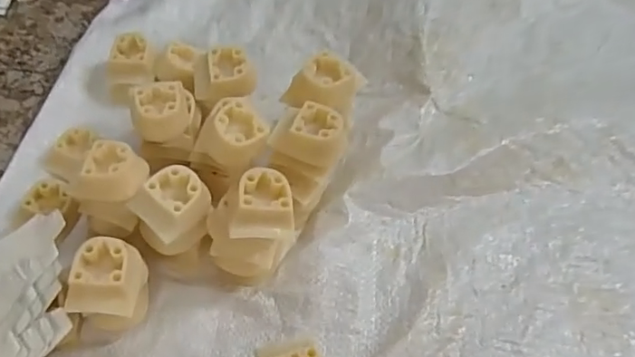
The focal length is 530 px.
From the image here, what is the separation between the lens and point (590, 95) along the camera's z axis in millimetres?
508

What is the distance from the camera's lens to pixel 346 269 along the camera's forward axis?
0.361 meters

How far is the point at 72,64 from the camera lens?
41.0 centimetres

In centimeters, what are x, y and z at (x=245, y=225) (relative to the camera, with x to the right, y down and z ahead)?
(-4.1, 2.7, 29.2)

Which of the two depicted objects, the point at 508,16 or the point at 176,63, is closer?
the point at 176,63

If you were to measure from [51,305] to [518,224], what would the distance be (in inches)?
13.06

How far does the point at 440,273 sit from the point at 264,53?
238 mm

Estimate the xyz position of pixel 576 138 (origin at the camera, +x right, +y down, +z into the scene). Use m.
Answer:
(0.199, -0.028, 0.465)

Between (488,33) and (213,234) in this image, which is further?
(488,33)

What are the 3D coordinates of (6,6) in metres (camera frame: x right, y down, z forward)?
(-0.283, -0.157, 0.457)

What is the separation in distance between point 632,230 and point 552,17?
234 mm

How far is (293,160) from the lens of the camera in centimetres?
34.0

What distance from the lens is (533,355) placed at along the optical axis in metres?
0.356

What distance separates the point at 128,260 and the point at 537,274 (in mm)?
285

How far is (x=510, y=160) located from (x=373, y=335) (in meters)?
0.184

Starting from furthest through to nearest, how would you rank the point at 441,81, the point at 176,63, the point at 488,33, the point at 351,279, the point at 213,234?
the point at 488,33, the point at 441,81, the point at 176,63, the point at 351,279, the point at 213,234

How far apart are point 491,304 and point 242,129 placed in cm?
20.4

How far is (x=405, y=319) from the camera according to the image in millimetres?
348

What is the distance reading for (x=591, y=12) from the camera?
58.3 cm

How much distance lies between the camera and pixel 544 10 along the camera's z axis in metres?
0.575

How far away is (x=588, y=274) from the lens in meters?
0.404

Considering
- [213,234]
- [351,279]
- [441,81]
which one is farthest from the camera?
[441,81]

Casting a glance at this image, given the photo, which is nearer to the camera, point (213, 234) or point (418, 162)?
point (213, 234)
